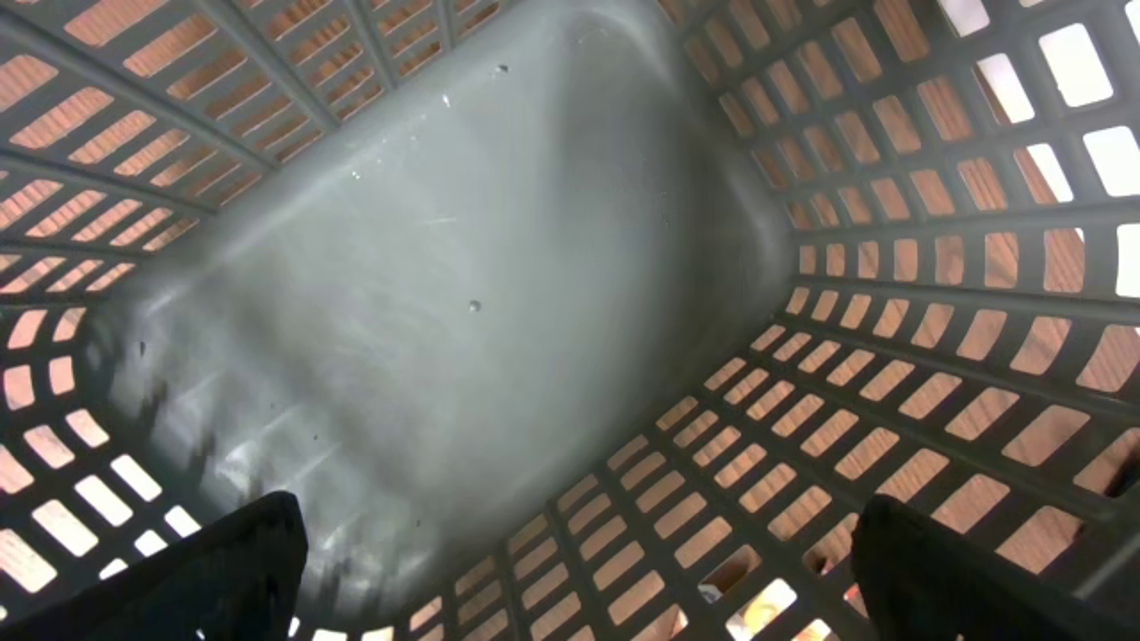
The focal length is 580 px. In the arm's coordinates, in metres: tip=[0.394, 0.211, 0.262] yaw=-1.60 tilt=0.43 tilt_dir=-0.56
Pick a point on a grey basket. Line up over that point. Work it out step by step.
Grey basket: at (447, 287)
Going straight down, the gripper lands at: (480, 349)
Gap right in the image ≈ -0.017 m
Gap up in the image ≈ 0.033 m
Image right, in the arm's axes = (cos(yaw), sin(yaw)) = (cos(-1.60), sin(-1.60)) = (-0.029, -1.000)
Image up, in the arm's axes = (-sin(yaw), cos(yaw)) = (1.000, -0.029)
Move = gap right × image right + gap up × image up = -0.017 × (-0.029, -1.000) + 0.033 × (1.000, -0.029) = (0.033, 0.016) m
New position = tip + move = (0.394, 0.211) + (0.033, 0.016) = (0.427, 0.227) m
Distance to move = √(0.033² + 0.016²) = 0.037 m
Lined up already (within 0.02 m)? 0.037 ≥ 0.02, so no
